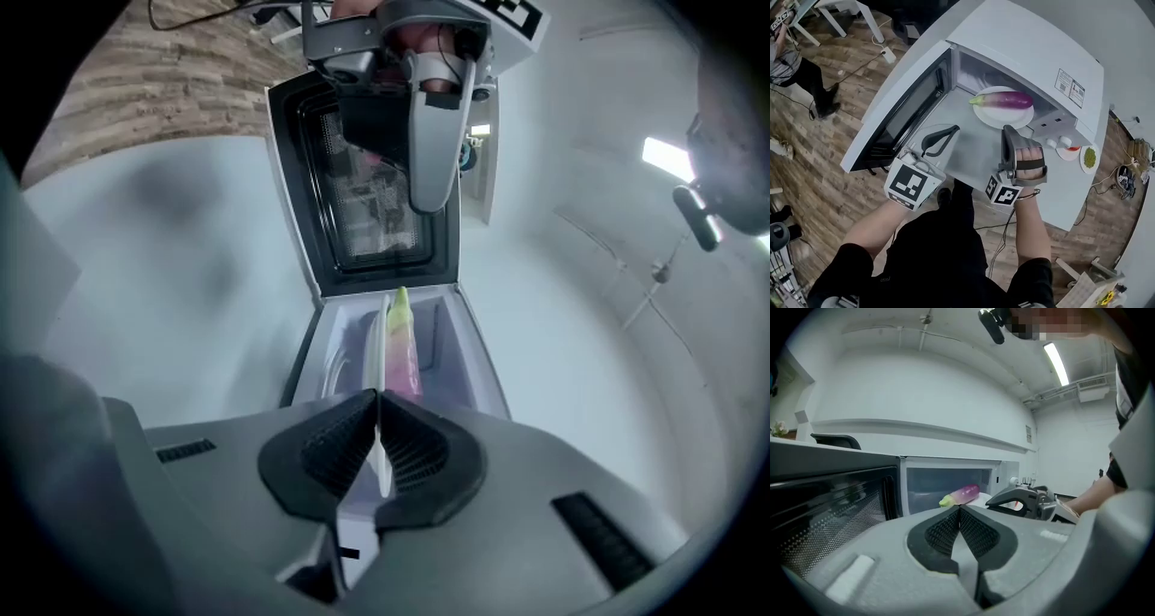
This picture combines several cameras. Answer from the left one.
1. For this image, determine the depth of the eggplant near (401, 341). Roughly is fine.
16 cm
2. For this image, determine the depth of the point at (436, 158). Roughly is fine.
9 cm
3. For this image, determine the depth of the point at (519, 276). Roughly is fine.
167 cm
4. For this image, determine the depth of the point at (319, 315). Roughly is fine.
33 cm
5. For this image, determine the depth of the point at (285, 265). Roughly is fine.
24 cm
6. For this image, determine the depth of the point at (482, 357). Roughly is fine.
20 cm
